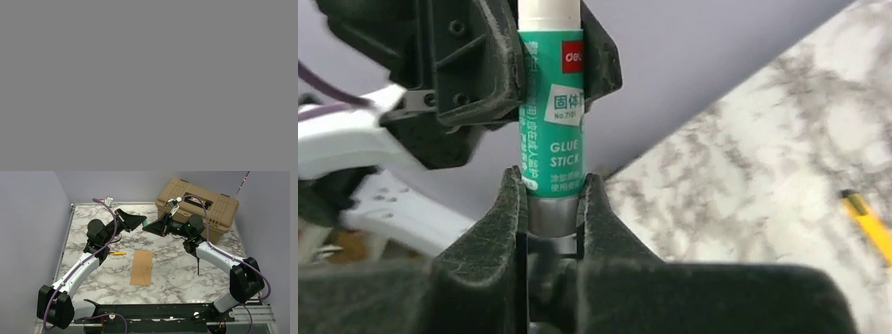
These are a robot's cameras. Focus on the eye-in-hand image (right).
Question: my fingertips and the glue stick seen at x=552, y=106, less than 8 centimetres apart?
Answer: Yes.

